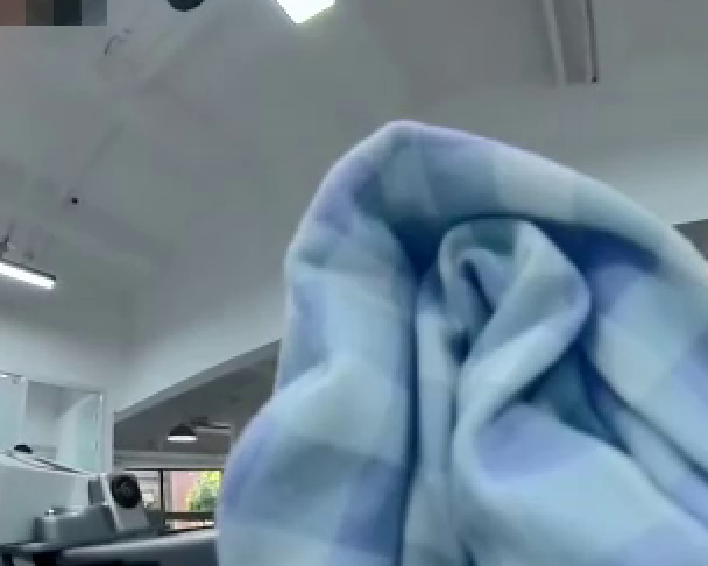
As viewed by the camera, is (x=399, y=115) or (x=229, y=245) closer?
(x=399, y=115)

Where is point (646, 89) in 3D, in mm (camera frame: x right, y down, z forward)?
(1569, -1306, 1640)

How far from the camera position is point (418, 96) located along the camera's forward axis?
2.42 m

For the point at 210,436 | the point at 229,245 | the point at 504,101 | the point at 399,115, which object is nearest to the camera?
the point at 504,101

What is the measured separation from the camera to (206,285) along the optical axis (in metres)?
3.24

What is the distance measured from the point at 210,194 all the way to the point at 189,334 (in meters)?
1.18

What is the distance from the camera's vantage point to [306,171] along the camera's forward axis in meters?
2.89

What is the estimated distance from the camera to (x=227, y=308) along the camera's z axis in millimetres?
2909

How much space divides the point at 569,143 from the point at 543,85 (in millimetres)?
555

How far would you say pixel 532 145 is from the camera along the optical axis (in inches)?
74.66

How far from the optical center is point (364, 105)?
8.364 feet

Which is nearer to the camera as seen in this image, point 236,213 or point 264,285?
point 264,285

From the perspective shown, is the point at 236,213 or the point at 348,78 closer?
the point at 348,78

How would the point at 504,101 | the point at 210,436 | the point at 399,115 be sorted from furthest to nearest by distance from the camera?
1. the point at 210,436
2. the point at 399,115
3. the point at 504,101

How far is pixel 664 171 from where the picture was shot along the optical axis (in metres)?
1.38

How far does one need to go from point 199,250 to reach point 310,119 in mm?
1599

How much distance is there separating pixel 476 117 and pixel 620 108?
0.88 metres

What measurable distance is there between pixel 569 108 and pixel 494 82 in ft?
1.81

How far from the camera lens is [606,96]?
1765 millimetres

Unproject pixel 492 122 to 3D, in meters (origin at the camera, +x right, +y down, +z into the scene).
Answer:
(0.789, -1.046, 2.128)

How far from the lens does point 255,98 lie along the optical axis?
8.556 feet

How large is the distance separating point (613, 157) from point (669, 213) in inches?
18.10

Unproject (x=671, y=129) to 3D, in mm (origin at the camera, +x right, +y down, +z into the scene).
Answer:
(1587, -990, 1452)
